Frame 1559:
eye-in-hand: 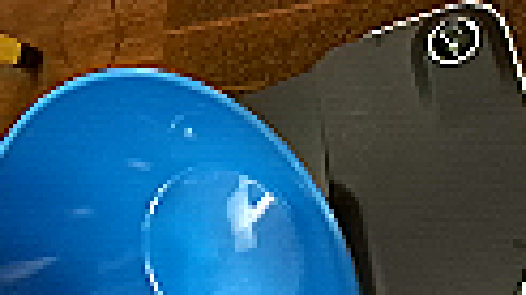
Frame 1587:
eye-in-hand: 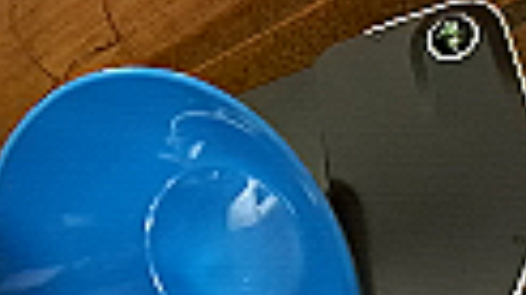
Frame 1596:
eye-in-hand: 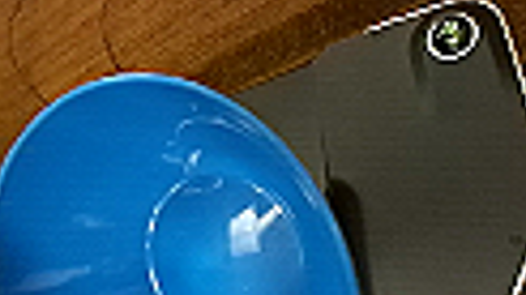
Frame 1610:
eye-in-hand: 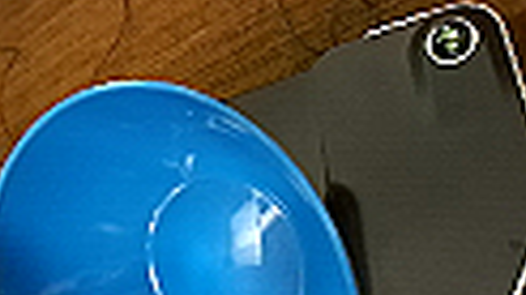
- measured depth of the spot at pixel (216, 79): 970 mm
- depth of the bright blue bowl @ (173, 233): 194 mm
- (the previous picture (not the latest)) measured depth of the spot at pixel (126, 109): 168 mm
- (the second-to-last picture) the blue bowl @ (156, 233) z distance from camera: 198 mm
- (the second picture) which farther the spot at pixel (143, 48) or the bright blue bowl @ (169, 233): the spot at pixel (143, 48)
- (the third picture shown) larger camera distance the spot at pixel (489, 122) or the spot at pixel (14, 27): the spot at pixel (14, 27)
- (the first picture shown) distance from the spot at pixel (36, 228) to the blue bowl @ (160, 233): 54 mm
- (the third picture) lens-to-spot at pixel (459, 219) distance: 381 mm
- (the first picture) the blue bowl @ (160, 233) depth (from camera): 198 mm
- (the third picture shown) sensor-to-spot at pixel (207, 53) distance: 965 mm
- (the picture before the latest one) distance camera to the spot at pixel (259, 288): 173 mm
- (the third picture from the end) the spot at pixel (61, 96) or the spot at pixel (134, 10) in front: the spot at pixel (61, 96)
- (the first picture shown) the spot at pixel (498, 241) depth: 360 mm
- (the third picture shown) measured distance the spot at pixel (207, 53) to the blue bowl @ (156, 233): 817 mm
